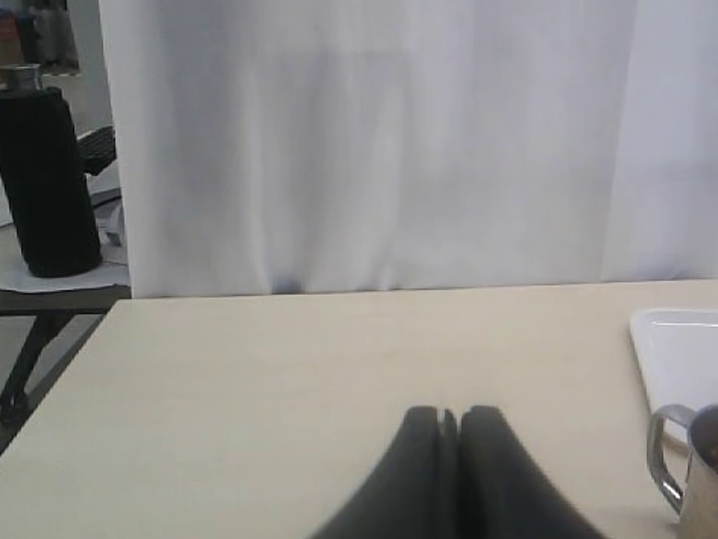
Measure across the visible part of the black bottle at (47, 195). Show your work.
True span ≈ 19.9 cm
Endpoints: (15, 68), (67, 275)
Span in pixels = √((67 − 15)² + (275 − 68)²) = 213 px
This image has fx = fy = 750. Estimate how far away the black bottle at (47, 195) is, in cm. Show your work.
Distance = focal length × true span ÷ span in pixels = 750 × 19.9 ÷ 213 = 70.1 cm
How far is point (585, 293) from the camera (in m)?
0.700
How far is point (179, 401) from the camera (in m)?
0.531
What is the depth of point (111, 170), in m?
0.984
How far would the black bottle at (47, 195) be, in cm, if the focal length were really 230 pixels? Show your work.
Distance = focal length × true span ÷ span in pixels = 230 × 19.9 ÷ 213 = 21.5 cm
